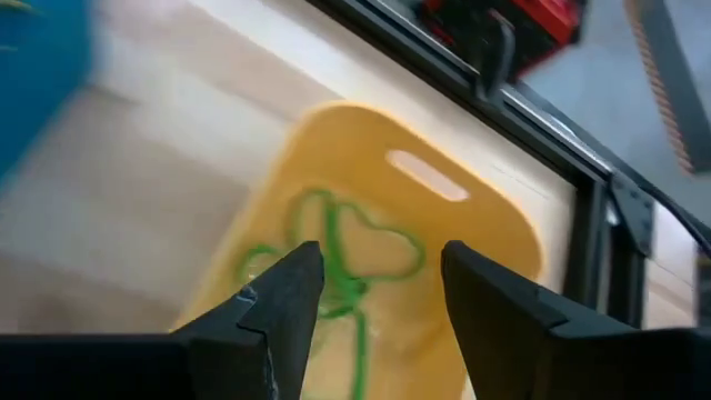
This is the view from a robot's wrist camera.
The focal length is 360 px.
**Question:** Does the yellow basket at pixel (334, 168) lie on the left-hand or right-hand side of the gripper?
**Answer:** left

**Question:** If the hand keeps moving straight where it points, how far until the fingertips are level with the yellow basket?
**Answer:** 105 millimetres

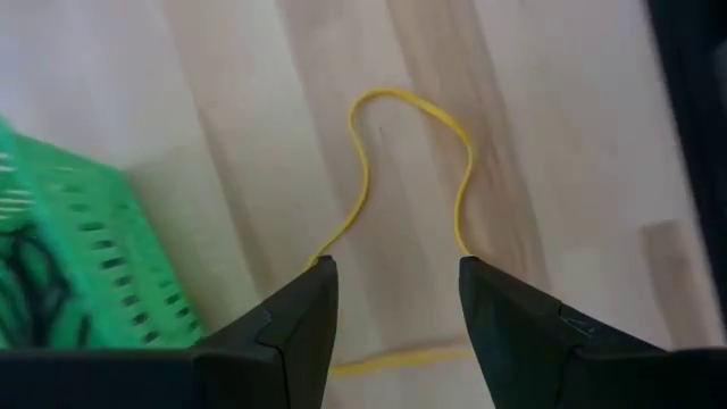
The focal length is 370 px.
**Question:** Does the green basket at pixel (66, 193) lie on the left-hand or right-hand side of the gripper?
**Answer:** left

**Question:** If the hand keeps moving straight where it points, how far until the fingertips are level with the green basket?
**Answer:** 12 millimetres

